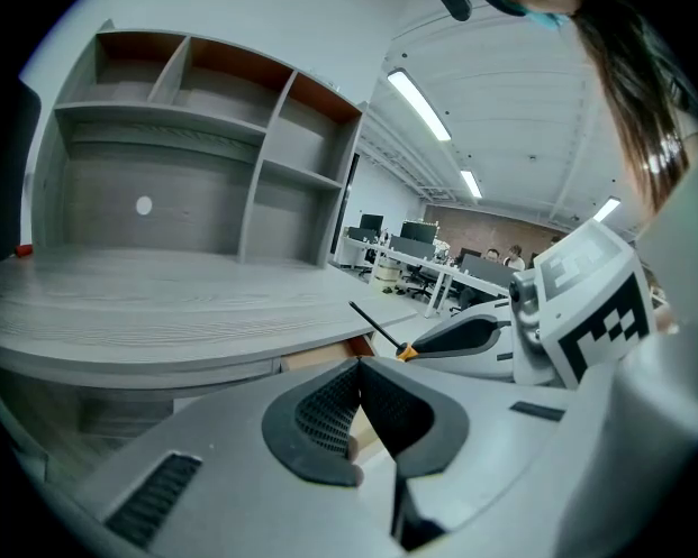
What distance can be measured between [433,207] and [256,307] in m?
5.684

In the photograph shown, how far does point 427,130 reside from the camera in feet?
6.655

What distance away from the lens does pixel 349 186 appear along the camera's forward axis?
3412 mm

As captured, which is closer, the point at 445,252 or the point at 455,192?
the point at 445,252

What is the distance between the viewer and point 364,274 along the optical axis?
12.754 ft

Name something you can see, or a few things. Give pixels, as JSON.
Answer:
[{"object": "screwdriver", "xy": [381, 326]}]

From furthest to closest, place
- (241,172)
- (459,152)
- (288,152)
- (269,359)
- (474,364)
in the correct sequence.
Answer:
1. (459,152)
2. (288,152)
3. (241,172)
4. (269,359)
5. (474,364)

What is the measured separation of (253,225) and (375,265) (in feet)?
8.736

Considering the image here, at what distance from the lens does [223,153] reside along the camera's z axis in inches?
13.71

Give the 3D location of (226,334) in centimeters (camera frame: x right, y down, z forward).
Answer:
(-13.8, 6.3, 16.5)

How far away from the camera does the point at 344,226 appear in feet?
12.166

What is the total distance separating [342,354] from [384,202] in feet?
14.413

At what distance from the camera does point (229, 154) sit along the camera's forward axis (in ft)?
1.184

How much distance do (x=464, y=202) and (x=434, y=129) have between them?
130.98 inches

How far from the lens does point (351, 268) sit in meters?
4.132

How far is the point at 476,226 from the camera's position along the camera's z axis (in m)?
3.866

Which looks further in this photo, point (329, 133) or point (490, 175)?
point (490, 175)

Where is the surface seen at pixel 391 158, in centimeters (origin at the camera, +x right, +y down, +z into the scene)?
(94.2, -269.6, 325.7)
